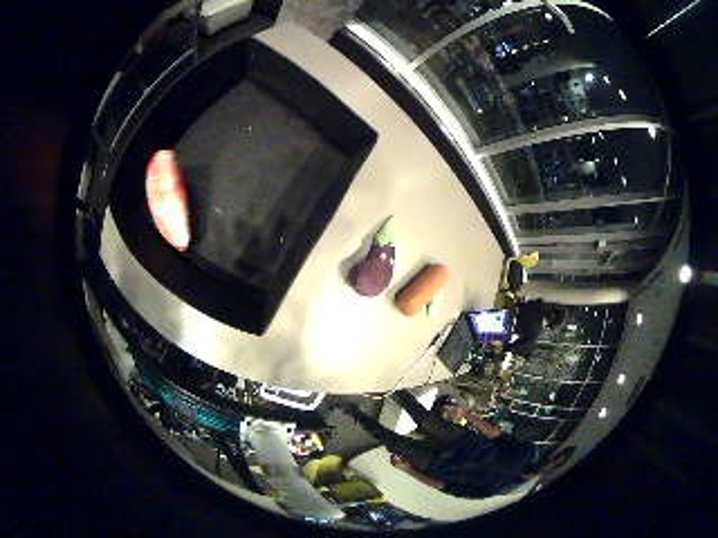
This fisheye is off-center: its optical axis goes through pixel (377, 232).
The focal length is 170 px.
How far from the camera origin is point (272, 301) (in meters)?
0.221

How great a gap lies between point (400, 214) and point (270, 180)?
36.2 cm

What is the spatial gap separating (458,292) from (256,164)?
0.875 m

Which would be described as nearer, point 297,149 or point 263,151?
point 263,151

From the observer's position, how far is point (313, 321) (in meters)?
0.344

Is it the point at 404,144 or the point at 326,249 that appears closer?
the point at 326,249

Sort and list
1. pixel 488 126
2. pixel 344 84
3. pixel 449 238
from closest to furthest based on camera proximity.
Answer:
pixel 344 84, pixel 449 238, pixel 488 126

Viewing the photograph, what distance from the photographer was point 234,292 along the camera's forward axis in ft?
0.737

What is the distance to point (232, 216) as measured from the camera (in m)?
0.256

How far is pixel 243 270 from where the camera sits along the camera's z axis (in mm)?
264

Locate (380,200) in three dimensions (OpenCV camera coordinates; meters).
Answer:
(-0.005, -0.071, 0.471)

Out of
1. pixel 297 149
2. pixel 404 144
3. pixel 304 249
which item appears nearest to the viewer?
pixel 304 249

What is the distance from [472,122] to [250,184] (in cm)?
226.5

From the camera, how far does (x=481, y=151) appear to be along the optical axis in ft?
5.791

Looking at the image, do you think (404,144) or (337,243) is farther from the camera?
(404,144)

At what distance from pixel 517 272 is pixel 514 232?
1.439 metres

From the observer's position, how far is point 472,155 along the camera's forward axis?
1718 mm

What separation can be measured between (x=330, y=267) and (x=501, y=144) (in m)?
2.147

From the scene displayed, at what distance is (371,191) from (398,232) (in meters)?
0.147

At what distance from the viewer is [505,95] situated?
117.9cm

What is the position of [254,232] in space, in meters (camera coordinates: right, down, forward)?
(-0.252, 0.013, 0.283)

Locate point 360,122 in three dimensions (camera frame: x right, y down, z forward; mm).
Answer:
(-42, -197, 289)

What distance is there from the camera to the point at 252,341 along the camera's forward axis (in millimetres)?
255
